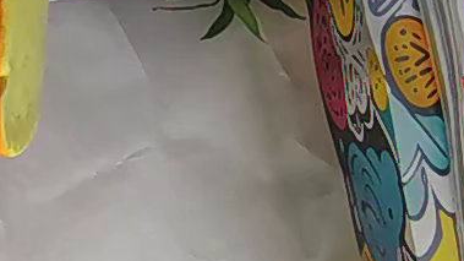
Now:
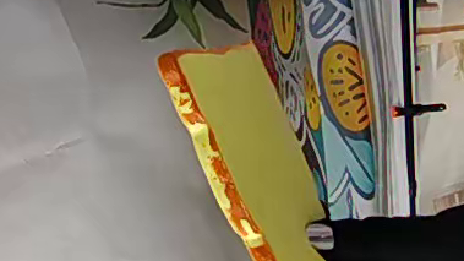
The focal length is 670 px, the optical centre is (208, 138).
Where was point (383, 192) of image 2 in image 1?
[459, 166]
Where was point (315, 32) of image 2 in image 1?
[375, 10]
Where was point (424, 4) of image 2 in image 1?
out of view
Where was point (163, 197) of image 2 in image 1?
[234, 195]
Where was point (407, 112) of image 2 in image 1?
out of view
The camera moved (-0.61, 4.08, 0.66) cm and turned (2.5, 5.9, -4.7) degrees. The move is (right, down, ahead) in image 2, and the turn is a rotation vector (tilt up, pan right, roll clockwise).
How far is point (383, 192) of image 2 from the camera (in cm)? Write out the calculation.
In image 1: (459, 166)
Lens distortion: small
With the camera's turn undone = (459, 166) rotated by (-2.5, -5.9, 4.7) degrees = (380, 211)
Disparity in y = 211 - 192 = 19 px
Pixels from centre = 211 - 138 = 73 px
Depth = (focal length * move down - pixels from centre * move ahead) / disparity = (670 * 4.08 - 73 * 0.66) / 19 = (2733.6 - 48.18) / 19 = 2685.42 / 19 = 141.3 cm
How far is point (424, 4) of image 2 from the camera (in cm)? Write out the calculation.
In image 1: out of view, so can't triangulate
Depth by eye ≈ 268.9 cm
